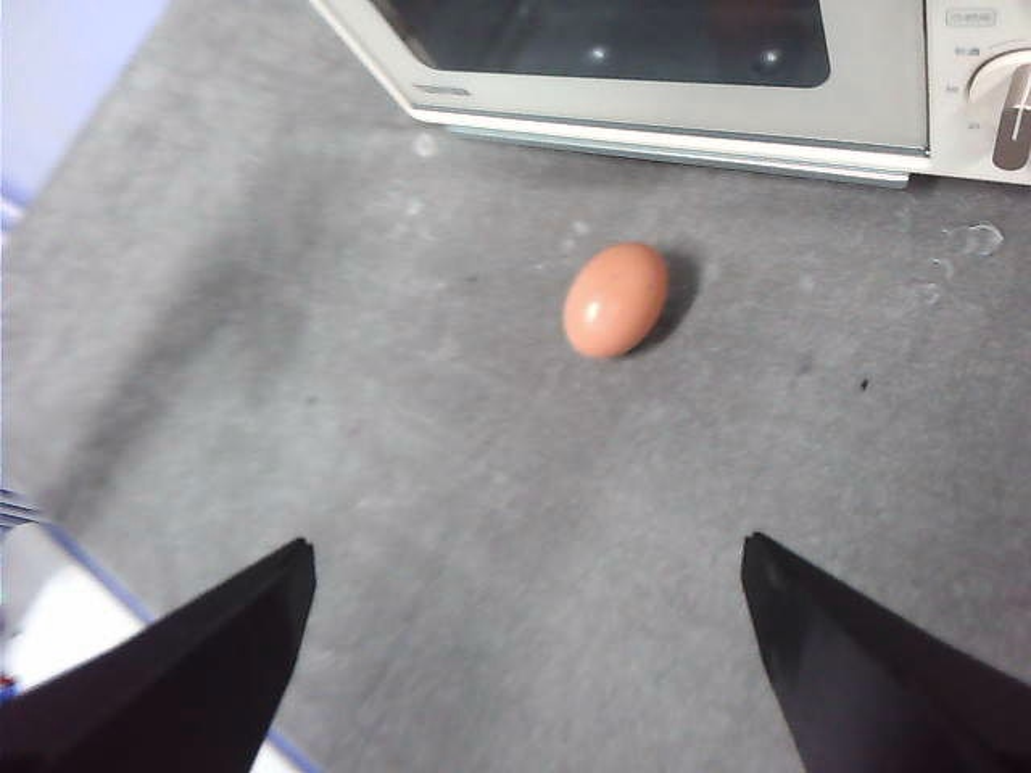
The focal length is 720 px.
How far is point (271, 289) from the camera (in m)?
0.493
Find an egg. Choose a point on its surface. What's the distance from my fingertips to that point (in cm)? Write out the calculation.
Where the fingertips would meet: at (534, 558), depth ≈ 12.3 cm
Egg: at (617, 293), depth ≈ 32.6 cm
Ahead = object depth - fingertip depth = 32.6 - 12.3 = 20.3 cm
Right of the fingertips ≈ 3.9 cm
Down from the fingertips ≈ -7.0 cm
Distance = sqrt(ahead^2 + right^2 + down^2) = sqrt(20.3^2 + 3.9^2 + (-7.0)^2) = 21.8 cm
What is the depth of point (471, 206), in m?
0.440
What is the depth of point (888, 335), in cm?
30.2
